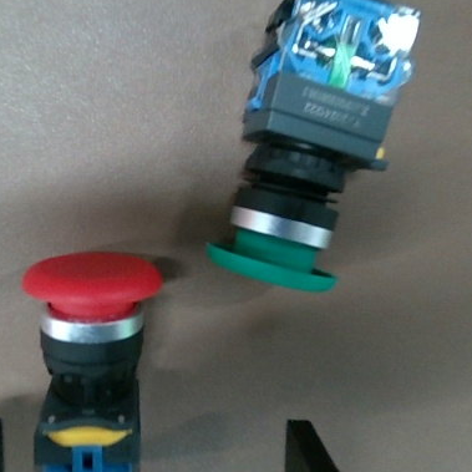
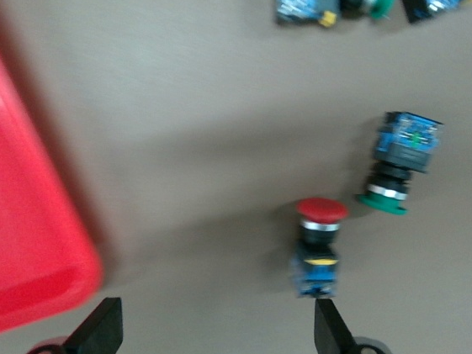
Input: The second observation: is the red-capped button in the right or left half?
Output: right
